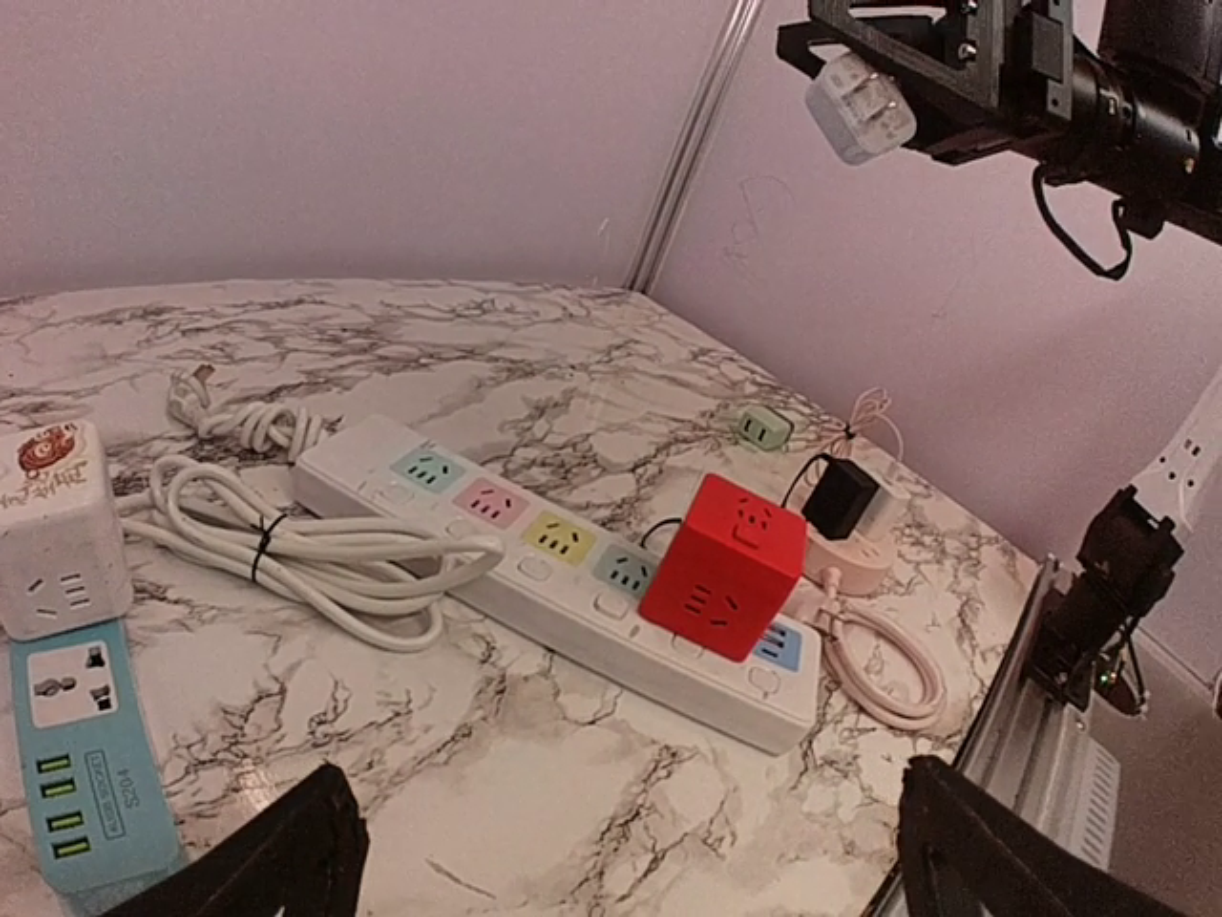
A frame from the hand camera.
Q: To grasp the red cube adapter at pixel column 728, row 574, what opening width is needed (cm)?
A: 5.8 cm
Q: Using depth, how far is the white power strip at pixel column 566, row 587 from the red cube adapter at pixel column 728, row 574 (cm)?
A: 8.0 cm
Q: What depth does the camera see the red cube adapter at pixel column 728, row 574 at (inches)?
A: 11.2 in
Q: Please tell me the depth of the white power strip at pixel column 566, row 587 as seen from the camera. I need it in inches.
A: 12.2 in
